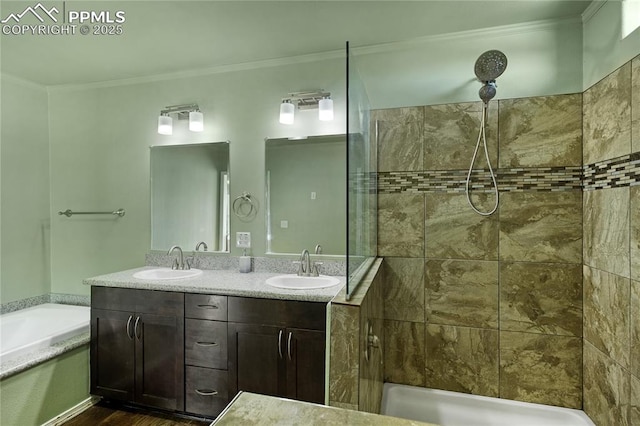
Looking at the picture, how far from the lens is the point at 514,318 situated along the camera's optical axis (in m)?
2.01

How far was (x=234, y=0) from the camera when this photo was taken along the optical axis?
1.79m

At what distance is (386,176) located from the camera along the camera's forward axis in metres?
2.25

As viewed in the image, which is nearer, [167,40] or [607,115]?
[607,115]

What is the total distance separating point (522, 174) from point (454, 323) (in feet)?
3.49

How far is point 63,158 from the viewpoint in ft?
9.75

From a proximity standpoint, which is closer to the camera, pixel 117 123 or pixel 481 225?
pixel 481 225

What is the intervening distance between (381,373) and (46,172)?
3436 mm

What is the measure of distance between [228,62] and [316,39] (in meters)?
0.79

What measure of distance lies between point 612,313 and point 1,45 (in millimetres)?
4203

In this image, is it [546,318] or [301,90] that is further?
[301,90]

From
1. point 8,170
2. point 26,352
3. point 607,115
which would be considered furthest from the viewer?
point 8,170

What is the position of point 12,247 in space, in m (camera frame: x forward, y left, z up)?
(2.70, 2.64, -0.30)

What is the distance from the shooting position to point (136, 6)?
1825 mm

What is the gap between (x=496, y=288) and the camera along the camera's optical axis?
204 cm

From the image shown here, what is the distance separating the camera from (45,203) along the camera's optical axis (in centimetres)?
297

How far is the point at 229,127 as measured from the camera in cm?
263

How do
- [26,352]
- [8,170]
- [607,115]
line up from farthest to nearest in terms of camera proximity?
[8,170] > [26,352] > [607,115]

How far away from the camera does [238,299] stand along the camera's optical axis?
1935mm

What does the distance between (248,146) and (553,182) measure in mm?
2162

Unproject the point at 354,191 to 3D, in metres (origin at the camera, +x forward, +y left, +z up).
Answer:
(1.50, -0.16, 0.10)

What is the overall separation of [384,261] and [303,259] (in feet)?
1.95

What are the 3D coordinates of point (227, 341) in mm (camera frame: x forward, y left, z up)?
(1963, 578, -803)
